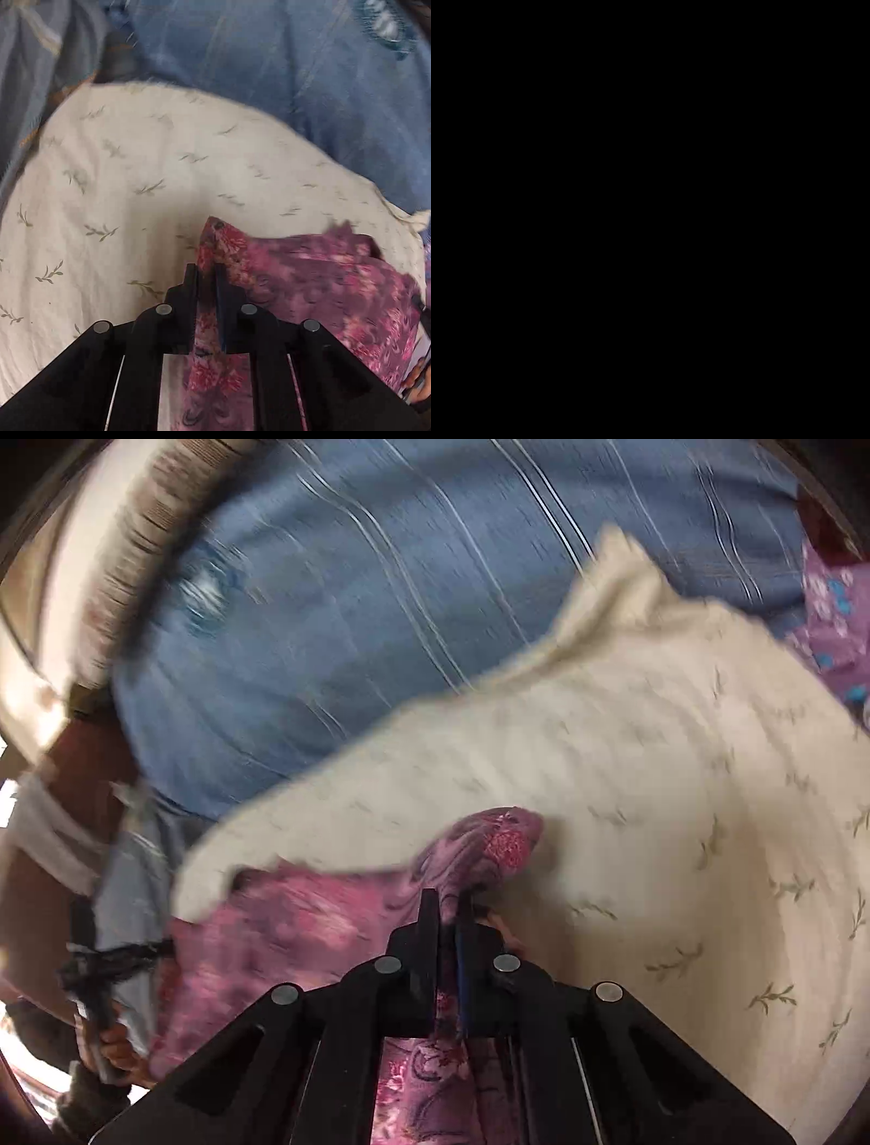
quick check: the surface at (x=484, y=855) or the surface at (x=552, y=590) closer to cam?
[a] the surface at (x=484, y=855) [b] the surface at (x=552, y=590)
[a] the surface at (x=484, y=855)
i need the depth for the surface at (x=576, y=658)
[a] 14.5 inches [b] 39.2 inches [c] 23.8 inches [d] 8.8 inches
[d] 8.8 inches
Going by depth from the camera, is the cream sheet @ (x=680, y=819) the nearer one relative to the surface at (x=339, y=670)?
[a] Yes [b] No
[a] Yes
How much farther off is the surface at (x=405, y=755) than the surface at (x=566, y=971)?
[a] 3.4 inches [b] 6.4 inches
[b] 6.4 inches
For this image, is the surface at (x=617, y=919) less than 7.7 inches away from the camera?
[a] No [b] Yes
[b] Yes
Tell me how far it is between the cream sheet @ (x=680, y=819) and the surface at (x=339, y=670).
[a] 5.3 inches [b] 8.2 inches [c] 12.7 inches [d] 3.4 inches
[c] 12.7 inches
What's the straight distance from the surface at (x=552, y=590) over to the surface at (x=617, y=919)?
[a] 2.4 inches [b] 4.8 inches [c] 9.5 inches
[c] 9.5 inches
